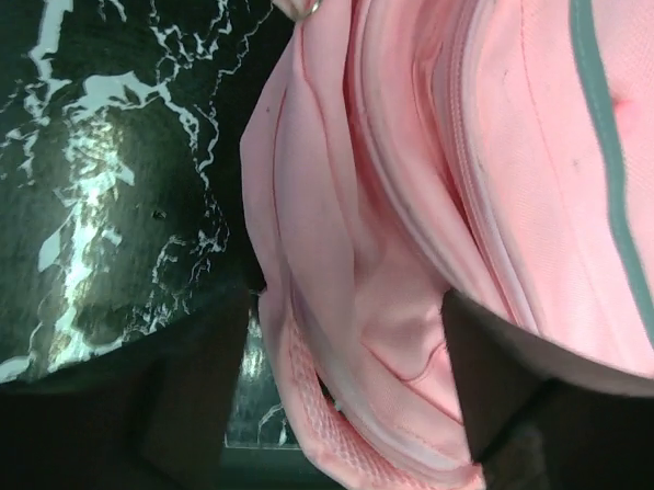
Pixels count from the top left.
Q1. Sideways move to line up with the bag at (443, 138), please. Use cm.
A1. 3.1 centimeters to the right

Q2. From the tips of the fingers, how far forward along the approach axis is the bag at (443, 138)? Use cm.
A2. 3.2 centimeters

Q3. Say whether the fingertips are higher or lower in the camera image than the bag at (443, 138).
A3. lower

